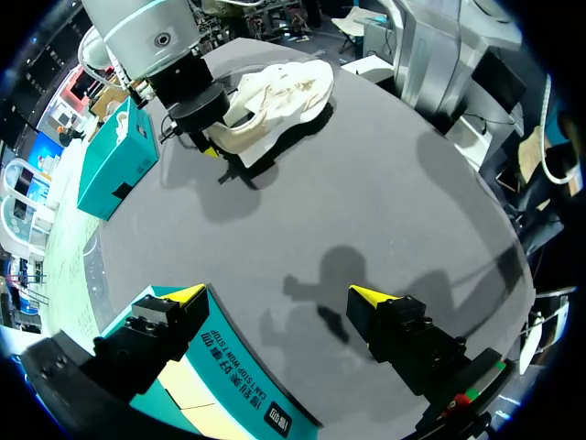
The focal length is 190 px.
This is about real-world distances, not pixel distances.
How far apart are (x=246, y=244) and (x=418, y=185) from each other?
0.34m

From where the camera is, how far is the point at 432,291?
0.25m

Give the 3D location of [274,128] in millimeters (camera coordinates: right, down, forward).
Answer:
(-21, -155, 307)

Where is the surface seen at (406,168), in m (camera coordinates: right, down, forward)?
(0.234, -0.100, 0.319)

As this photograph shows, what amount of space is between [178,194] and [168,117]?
0.36 meters

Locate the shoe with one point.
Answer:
(276,92)

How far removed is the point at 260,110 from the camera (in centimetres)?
27.6

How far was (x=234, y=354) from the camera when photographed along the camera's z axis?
23.9 cm

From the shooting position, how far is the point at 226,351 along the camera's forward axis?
9.02 inches

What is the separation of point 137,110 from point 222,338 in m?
0.77

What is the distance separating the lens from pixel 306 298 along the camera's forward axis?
0.952 ft

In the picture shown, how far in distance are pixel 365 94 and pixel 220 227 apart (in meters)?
0.47

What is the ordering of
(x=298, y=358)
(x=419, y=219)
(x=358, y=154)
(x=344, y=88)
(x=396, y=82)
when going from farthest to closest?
(x=396, y=82) → (x=344, y=88) → (x=358, y=154) → (x=419, y=219) → (x=298, y=358)

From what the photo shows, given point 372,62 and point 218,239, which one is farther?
point 372,62

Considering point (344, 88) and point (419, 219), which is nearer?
point (419, 219)

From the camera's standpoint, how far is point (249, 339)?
283 millimetres

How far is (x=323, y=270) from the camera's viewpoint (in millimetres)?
298

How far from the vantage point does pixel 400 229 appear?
0.955 ft
